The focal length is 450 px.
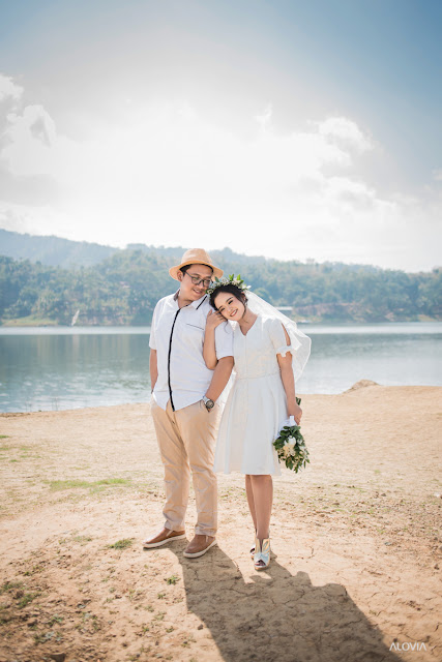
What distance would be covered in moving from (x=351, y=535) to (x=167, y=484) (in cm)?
163

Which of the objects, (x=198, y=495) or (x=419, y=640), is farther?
(x=198, y=495)

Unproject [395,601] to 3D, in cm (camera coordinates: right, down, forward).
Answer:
(103, 159, 267)

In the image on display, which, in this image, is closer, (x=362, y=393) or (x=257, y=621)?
(x=257, y=621)

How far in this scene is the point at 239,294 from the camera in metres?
3.23

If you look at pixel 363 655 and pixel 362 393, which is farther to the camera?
pixel 362 393

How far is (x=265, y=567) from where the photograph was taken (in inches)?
121

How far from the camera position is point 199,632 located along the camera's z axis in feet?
8.11

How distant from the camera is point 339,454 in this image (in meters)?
7.61

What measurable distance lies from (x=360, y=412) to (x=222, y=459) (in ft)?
30.7

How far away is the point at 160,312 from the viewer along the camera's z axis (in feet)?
11.4

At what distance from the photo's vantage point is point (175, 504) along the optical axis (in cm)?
349

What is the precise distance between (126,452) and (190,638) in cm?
552

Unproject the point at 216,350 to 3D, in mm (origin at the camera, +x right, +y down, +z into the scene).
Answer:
(-29, 135, 3189)

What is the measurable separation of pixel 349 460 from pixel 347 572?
4.32m

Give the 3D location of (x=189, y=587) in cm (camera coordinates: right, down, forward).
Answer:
(-20, 163, 289)

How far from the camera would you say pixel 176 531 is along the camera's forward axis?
11.5 feet

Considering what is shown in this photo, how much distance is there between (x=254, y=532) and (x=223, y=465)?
909 millimetres

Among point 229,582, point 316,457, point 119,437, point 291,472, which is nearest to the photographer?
point 229,582

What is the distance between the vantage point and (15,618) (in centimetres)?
259

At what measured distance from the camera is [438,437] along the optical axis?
859 centimetres

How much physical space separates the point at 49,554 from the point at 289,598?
1767 millimetres

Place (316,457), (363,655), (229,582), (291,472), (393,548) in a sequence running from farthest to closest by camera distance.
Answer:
(316,457)
(291,472)
(393,548)
(229,582)
(363,655)
